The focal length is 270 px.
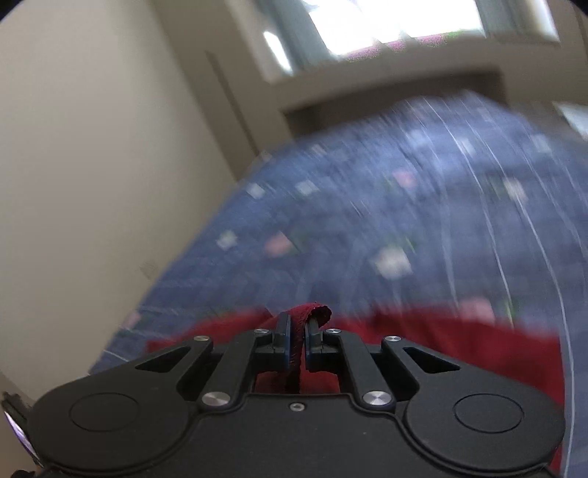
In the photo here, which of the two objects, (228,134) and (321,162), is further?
(228,134)

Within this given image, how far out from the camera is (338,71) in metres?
1.28

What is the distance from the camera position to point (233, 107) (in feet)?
5.18

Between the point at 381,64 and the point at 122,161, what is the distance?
4.805 feet

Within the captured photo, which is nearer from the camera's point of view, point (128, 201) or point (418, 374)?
point (418, 374)

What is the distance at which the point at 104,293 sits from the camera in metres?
1.04

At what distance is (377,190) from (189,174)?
54.10 inches

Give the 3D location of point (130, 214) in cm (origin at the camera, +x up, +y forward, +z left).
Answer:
(19.1, 120.5, 85.6)

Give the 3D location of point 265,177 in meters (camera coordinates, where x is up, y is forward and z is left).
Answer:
(0.240, 0.859, 0.106)

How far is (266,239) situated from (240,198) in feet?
1.03

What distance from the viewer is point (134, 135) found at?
1209 mm

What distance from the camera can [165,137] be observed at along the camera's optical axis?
4.608 ft

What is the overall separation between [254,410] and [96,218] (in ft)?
4.50

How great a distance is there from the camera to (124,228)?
116.8 cm

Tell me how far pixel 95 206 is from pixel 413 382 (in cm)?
140.5

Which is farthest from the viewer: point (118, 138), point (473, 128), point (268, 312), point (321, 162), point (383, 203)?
point (118, 138)

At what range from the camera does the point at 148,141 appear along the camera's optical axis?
1297 mm

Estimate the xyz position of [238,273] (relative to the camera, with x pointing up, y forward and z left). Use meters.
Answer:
(-0.037, 0.480, 0.107)

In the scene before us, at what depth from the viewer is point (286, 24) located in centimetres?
144.7

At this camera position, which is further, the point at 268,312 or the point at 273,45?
the point at 273,45

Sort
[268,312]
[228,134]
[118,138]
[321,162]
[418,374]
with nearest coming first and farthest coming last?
1. [418,374]
2. [268,312]
3. [321,162]
4. [118,138]
5. [228,134]

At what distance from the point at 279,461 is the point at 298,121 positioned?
6.204 feet

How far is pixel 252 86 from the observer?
145.6 cm
